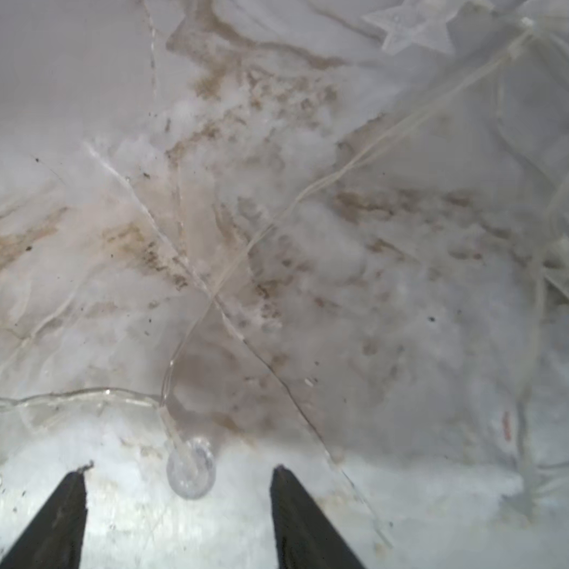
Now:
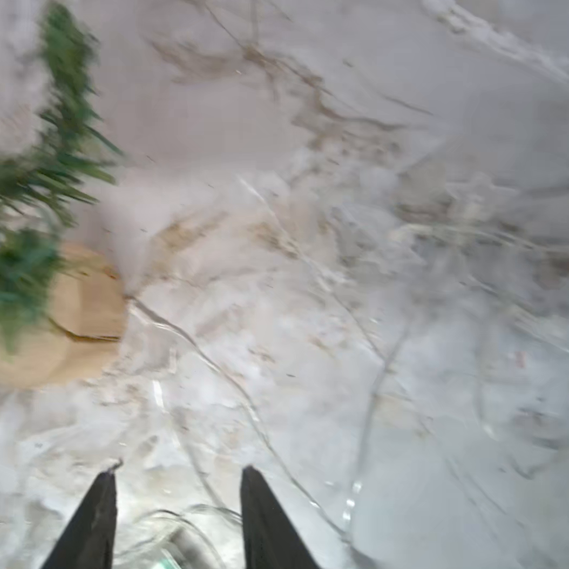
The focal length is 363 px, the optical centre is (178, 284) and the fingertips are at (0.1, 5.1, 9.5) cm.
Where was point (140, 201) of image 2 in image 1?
out of view
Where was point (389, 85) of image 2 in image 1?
out of view
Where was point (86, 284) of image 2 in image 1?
out of view
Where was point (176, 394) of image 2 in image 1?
[5, 523]
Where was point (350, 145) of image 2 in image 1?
[263, 91]
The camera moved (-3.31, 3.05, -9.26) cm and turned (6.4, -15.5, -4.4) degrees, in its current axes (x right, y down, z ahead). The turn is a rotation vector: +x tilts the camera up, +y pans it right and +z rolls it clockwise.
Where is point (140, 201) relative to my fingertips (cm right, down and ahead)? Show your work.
Same point in image 1: out of view, so can't triangulate
Depth by eye ≈ 26.2 cm
Right of the camera ≈ -2.8 cm
Down from the camera ≈ -5.6 cm
Offset = (right, down, depth) - fingertips = (-2.8, -5.6, 26.2) - (0.1, 5.1, 9.5) = (-2.9, -10.7, 16.7) cm
Between the fingers? no
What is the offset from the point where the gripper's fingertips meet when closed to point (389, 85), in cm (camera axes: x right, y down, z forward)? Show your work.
Same point in image 1: out of view, so can't triangulate
Depth by eye ≈ 20.7 cm
Right of the camera ≈ 12.0 cm
Down from the camera ≈ -10.6 cm
Offset = (right, down, depth) - fingertips = (12.0, -10.6, 20.7) - (0.1, 5.1, 9.5) = (11.9, -15.7, 11.2) cm
Between the fingers? no
